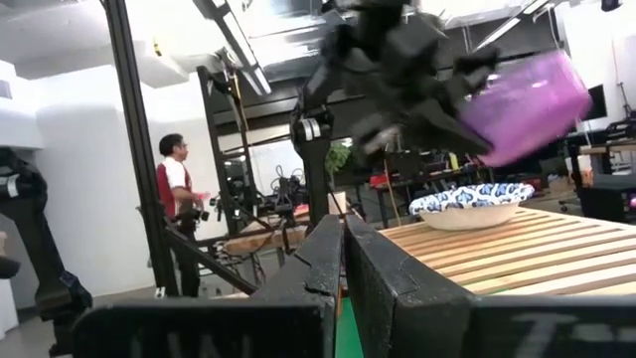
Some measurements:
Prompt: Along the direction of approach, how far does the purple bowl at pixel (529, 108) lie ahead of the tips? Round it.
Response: It's 17 centimeters.

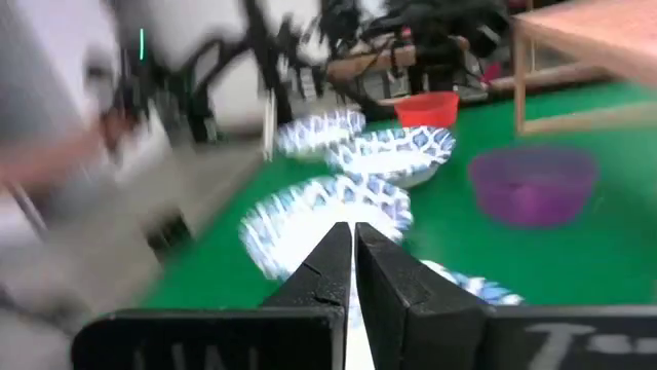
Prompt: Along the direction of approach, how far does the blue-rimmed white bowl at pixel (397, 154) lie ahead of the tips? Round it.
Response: It's 41 centimeters.

